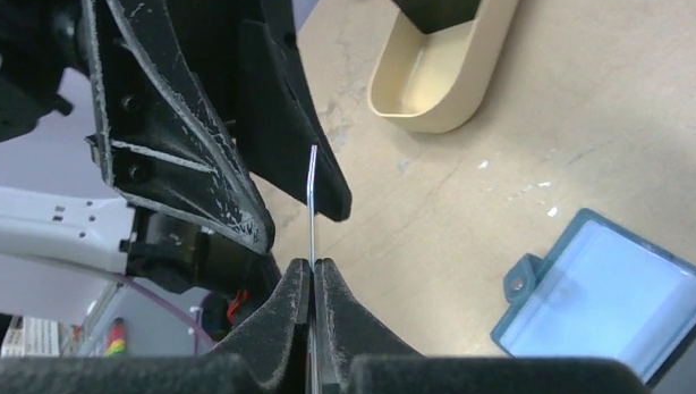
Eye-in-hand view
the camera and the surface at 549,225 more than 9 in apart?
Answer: yes
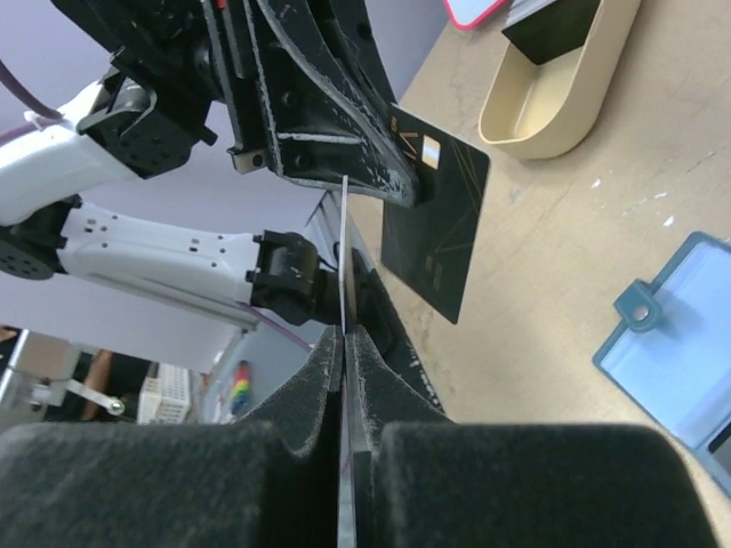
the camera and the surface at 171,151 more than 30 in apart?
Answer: no
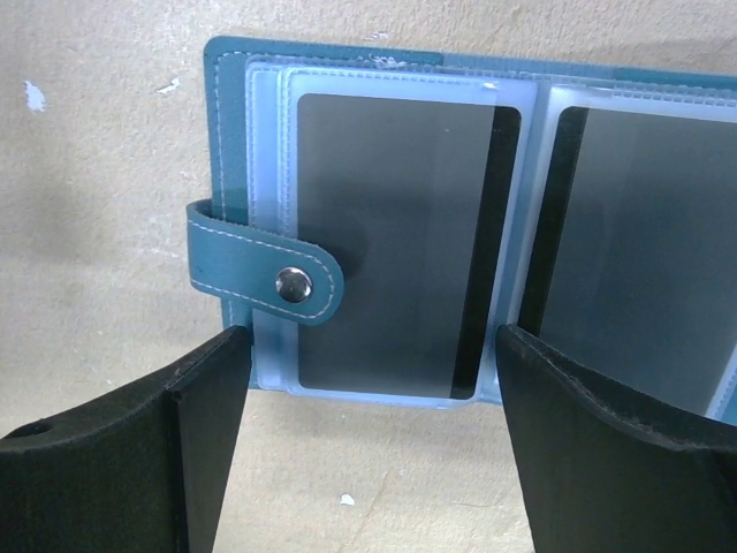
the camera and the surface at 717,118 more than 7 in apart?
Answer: no
